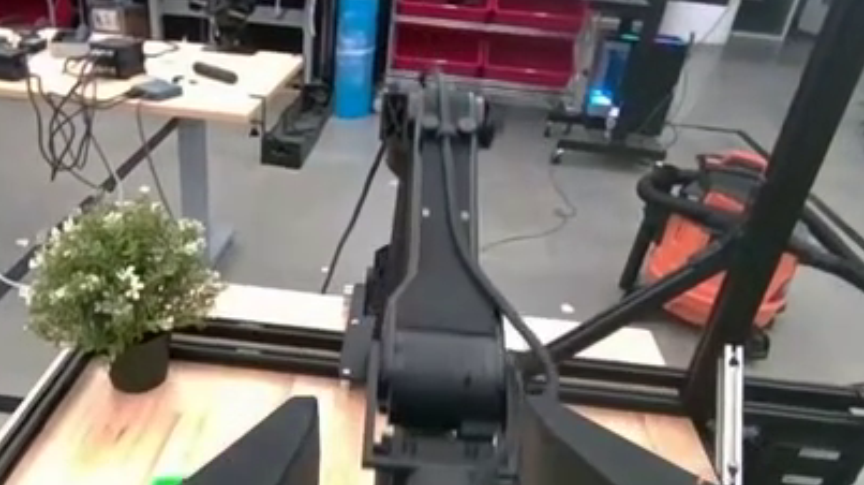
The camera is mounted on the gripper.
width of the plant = 7.4 in
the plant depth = 26.5 in
